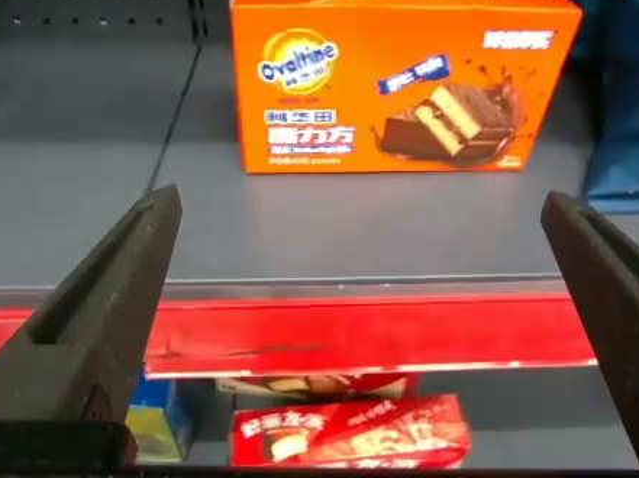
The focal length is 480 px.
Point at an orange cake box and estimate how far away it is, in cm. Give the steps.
Location: (399, 73)
Edge pixels: (236, 77), (557, 77)
Span in the image = 557 - 236 = 321 px
Physical span: about 17.6 cm
Distance from the camera = focal length * physical span / span in the image = 480 * 17.6 / 321 = 26.3 cm
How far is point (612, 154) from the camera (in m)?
0.290
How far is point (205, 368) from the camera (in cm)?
23.9
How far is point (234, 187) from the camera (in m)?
0.284
